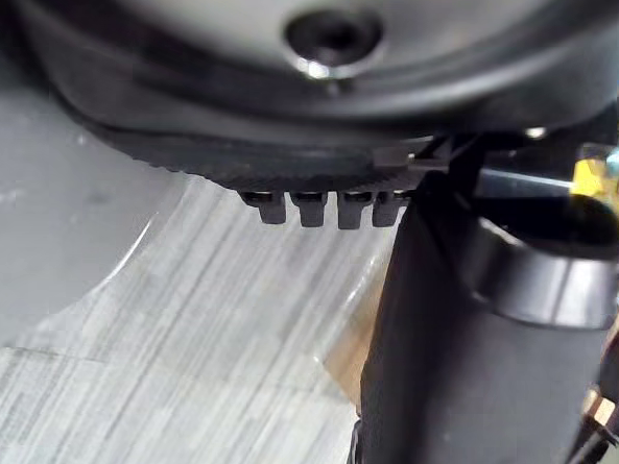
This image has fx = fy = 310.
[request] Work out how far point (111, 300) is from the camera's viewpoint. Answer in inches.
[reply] roughly 29 in
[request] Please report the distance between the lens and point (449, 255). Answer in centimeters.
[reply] roughly 5 cm
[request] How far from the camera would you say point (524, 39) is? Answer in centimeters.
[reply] roughly 4 cm
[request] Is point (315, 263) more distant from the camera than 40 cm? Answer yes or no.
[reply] yes
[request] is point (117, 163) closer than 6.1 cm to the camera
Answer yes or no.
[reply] no
